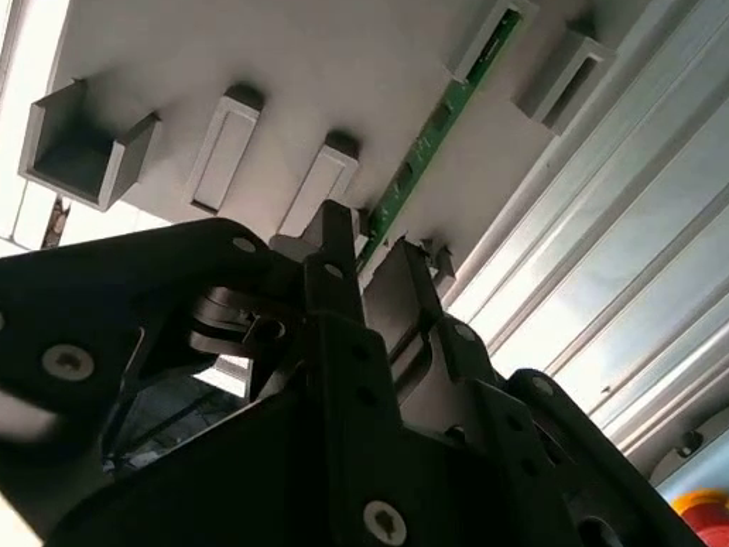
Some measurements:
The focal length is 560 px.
Point [16, 156] — depth? (Unit: centimetres) 26.2
what is distance of point [257, 91] to the camera
(Unit: centimetres) 23.9
Find how much deeper point [567, 284] is than point [12, 34] in this image. (Unit: centimetres) 6.5
Camera distance of point [360, 481]? (Unit: centimetres) 6.9
